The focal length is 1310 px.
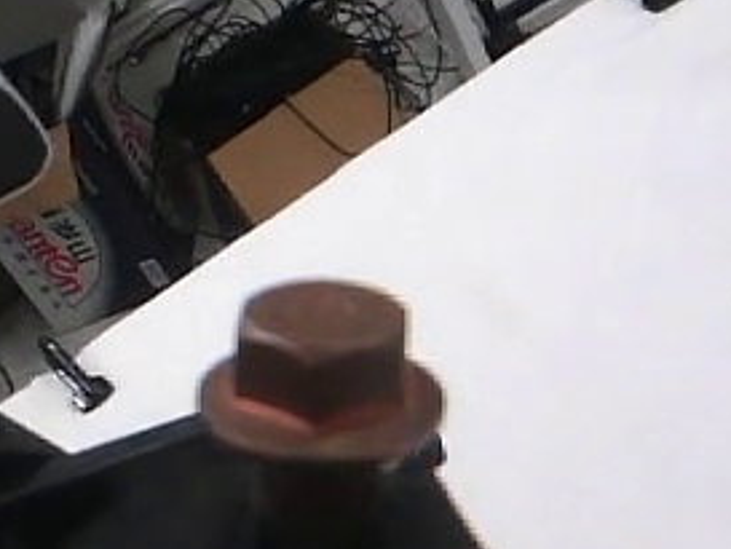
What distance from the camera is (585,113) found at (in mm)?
725

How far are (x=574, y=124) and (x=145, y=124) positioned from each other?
1.526 meters

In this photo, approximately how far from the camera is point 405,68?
231.3 cm

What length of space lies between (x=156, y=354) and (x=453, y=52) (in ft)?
4.511

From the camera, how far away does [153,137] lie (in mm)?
2137

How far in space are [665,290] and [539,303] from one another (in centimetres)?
6.1

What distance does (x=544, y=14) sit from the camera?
231.8 cm

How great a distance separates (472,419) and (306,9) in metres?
1.734

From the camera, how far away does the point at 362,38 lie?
2.140 m

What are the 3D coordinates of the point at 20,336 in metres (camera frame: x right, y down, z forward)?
(-0.568, 0.101, 2.155)

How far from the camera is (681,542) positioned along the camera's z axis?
496mm

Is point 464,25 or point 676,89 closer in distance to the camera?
point 676,89

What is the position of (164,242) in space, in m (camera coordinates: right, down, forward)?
(-0.323, -0.052, 2.102)

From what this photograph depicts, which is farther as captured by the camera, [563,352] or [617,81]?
[617,81]

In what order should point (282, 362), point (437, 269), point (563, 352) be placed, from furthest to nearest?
point (437, 269) > point (563, 352) > point (282, 362)

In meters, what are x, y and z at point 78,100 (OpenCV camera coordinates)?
(-0.445, -0.270, 2.015)

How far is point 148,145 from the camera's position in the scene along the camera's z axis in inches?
83.82

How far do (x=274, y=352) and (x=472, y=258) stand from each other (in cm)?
57.1

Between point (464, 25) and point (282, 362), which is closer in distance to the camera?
point (282, 362)

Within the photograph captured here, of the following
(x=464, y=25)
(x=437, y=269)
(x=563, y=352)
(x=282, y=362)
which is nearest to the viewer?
(x=282, y=362)

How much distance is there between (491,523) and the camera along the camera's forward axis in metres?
0.541

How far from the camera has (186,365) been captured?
0.716 meters

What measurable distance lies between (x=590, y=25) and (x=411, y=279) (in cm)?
21.7
